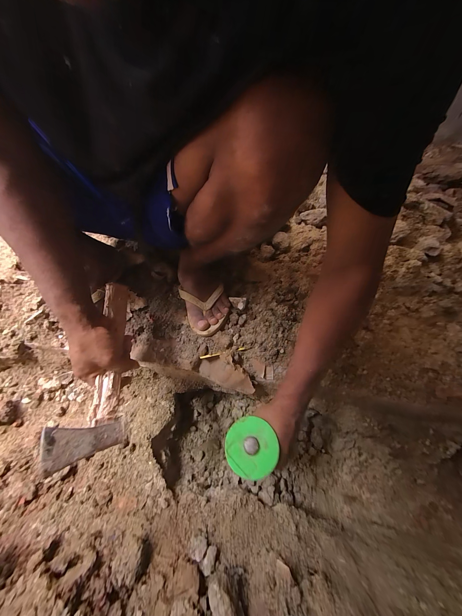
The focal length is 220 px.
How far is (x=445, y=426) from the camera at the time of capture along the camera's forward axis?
54.7cm

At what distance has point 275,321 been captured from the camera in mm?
486

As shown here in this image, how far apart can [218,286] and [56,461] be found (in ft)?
1.314

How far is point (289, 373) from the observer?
35.3cm

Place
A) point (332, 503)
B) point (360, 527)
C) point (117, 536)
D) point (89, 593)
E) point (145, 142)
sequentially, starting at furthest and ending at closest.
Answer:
1. point (332, 503)
2. point (360, 527)
3. point (117, 536)
4. point (89, 593)
5. point (145, 142)

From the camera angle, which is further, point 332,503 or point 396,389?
point 332,503

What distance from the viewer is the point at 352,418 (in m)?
0.535

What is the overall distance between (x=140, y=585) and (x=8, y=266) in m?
0.700

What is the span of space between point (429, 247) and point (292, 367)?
1.575 feet

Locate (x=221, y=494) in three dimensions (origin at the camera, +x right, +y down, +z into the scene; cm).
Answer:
(-2.0, 40.4, 46.8)

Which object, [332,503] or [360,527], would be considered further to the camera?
[332,503]

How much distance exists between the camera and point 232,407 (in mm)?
597

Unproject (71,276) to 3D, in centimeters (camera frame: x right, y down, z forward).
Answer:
(-22.7, -4.5, 30.8)

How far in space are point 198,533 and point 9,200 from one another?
1.950 feet

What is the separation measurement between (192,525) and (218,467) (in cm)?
14.1

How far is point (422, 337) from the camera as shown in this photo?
19.36 inches

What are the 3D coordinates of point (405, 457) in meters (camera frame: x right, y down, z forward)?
(0.433, 0.372, 0.538)

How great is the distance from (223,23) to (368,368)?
54.9 cm

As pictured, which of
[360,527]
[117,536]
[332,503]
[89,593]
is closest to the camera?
[89,593]

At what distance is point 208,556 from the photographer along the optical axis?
0.356 metres

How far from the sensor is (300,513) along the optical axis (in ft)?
1.519

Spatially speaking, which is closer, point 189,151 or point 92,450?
point 189,151

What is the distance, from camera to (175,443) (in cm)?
55.9
